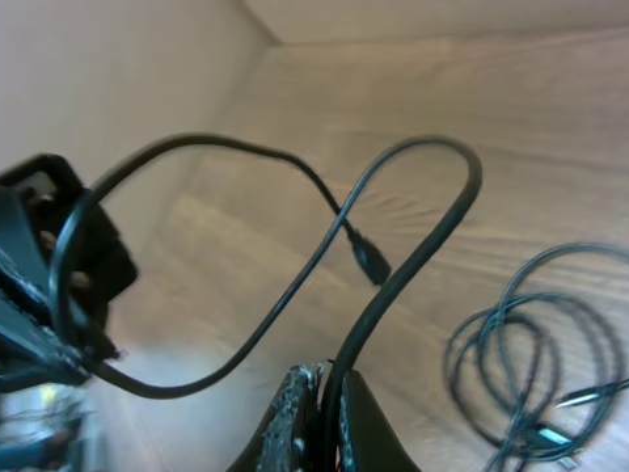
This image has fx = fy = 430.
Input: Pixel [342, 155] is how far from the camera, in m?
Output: 0.640m
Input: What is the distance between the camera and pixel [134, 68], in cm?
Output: 82.6cm
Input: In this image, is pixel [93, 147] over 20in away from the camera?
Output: yes
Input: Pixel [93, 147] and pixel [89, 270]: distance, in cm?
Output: 72.9cm
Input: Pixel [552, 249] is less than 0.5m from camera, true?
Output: yes
